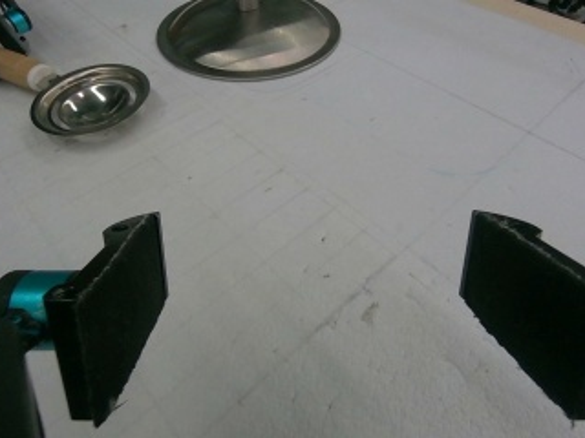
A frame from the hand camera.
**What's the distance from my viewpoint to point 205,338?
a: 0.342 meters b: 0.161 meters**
b

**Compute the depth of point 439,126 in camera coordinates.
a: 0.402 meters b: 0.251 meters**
b

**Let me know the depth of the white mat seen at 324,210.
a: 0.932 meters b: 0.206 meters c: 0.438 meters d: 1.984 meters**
b

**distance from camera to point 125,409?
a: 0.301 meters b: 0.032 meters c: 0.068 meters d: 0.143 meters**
d

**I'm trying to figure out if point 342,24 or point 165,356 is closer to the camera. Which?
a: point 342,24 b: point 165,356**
b

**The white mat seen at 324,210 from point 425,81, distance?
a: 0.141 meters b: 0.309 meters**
a

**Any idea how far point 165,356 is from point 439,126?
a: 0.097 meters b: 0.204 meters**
b

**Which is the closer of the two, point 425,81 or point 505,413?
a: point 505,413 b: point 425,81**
a

